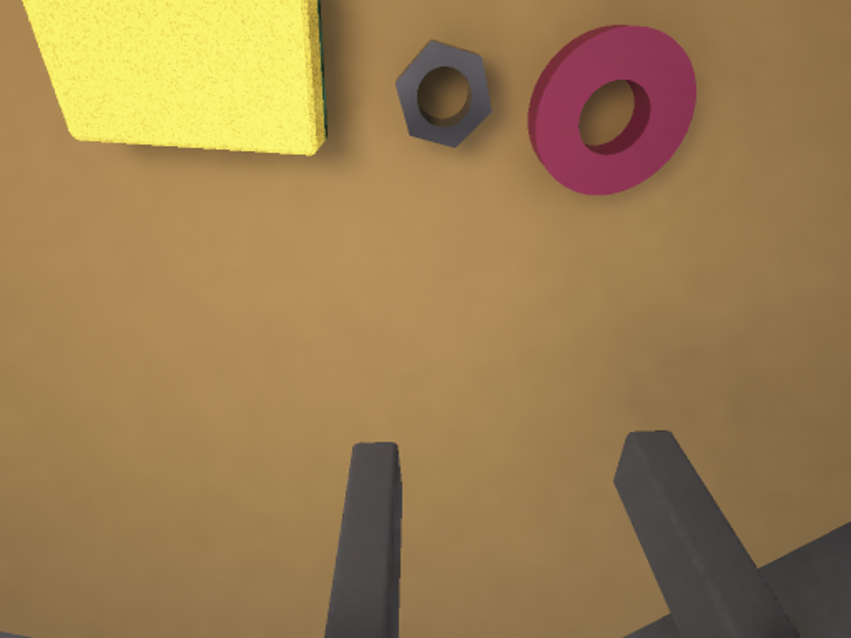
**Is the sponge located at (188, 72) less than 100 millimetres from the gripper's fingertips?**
nope

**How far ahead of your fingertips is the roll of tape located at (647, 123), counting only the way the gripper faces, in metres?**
0.149 metres

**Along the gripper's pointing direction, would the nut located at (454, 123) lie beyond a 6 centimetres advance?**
yep

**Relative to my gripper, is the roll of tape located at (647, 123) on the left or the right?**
right

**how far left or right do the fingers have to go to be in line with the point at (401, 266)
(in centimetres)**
3.1 centimetres left

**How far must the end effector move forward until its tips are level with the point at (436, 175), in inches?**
6.7 inches

